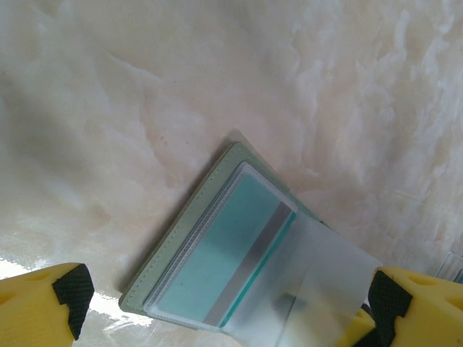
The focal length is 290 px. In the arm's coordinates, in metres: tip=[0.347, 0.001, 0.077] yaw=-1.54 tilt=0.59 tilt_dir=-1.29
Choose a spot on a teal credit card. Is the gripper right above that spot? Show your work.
Teal credit card: at (203, 285)
Going straight down, the gripper lands at: (159, 209)
Gap right in the image ≈ 0.017 m
Gap up in the image ≈ -0.046 m
Image right, in the arm's axes = (cos(yaw), sin(yaw)) = (cos(-1.54), sin(-1.54)) = (0.031, -1.000)
Image up, in the arm's axes = (-sin(yaw), cos(yaw)) = (1.000, 0.031)
Move = gap right × image right + gap up × image up = 0.017 × (0.031, -1.000) + (-0.046) × (1.000, 0.031) = (-0.045, -0.018) m
New position = tip + move = (0.347, 0.001) + (-0.045, -0.018) = (0.302, -0.017) m
Length of the move = √((-0.045)² + (-0.018)²) = 0.048 m
Lined up (within 0.02 m)? 0.048 ≥ 0.02, so no
